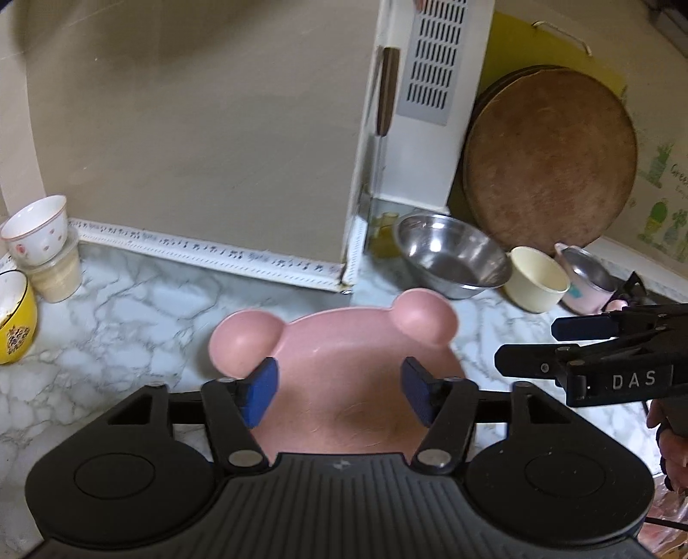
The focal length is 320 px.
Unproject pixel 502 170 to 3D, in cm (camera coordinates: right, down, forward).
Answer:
(26.3, -19.2, 45.4)

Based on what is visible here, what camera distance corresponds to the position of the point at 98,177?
301 mm

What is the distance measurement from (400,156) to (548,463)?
499 millimetres

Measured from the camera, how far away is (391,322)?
0.32 metres

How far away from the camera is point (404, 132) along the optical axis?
45.2cm

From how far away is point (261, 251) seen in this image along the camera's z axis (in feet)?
1.12

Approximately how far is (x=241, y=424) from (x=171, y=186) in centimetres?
31.3

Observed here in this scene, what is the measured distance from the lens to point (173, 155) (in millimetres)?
277

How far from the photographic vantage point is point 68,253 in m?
0.31

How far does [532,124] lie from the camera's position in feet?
1.27

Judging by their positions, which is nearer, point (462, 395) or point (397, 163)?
point (462, 395)

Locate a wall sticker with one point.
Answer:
[657, 213]

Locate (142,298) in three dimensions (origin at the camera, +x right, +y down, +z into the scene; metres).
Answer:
(-0.258, 0.014, 0.361)

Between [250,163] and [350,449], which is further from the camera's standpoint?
[250,163]

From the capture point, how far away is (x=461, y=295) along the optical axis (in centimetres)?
41.4

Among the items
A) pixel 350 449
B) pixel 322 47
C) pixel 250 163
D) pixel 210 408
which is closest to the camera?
pixel 210 408

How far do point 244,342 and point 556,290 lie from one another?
0.47 meters

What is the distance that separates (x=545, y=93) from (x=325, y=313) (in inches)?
18.08
